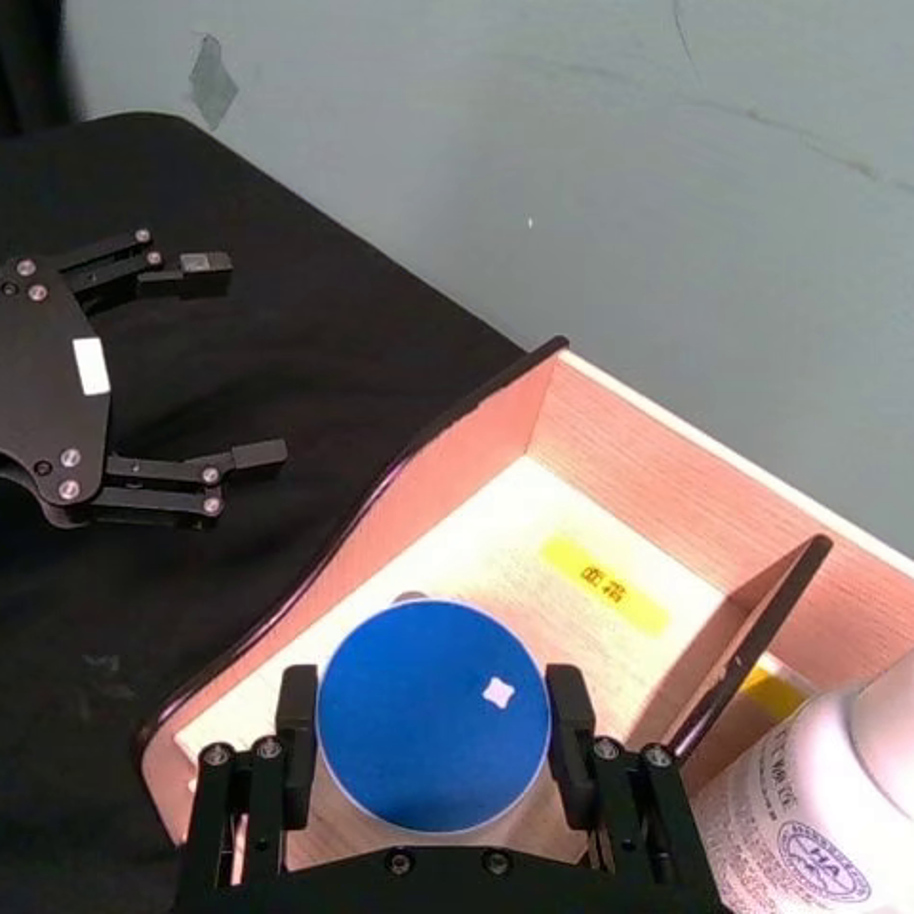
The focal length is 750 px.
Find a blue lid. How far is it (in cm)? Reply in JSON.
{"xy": [433, 713], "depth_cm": 15.2}
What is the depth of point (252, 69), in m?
0.575
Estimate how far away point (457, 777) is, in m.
0.147
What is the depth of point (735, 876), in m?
0.178
